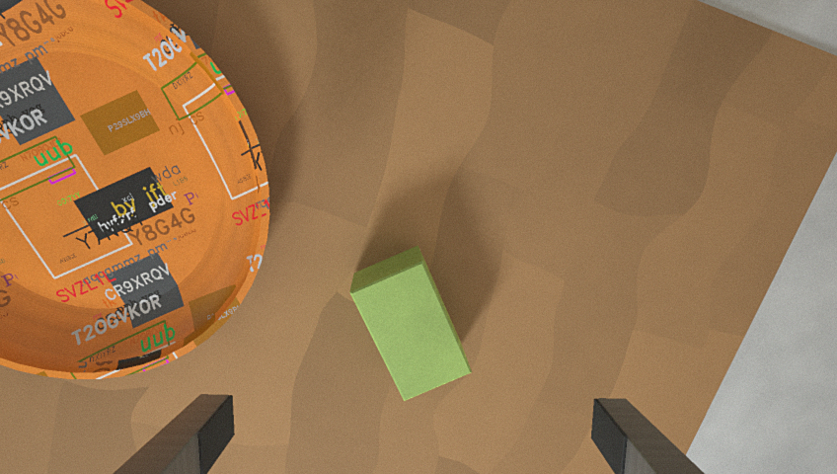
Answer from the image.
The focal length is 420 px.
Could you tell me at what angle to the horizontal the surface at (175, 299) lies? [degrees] 24
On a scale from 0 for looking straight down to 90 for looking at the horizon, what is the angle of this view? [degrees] 14
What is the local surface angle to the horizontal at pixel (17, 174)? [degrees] 0
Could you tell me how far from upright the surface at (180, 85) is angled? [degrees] 65
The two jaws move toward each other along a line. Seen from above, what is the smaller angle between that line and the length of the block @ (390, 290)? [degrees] 66
